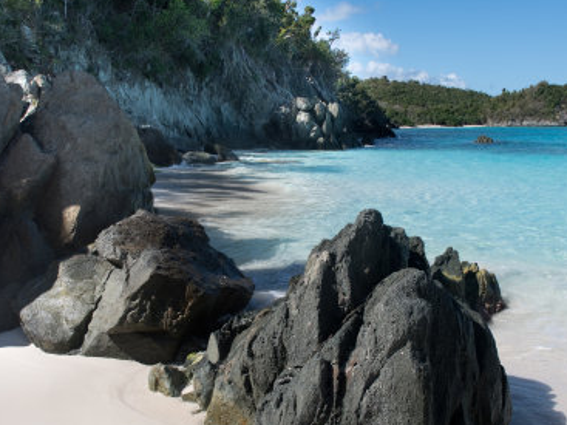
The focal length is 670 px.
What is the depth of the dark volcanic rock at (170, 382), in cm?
526.2
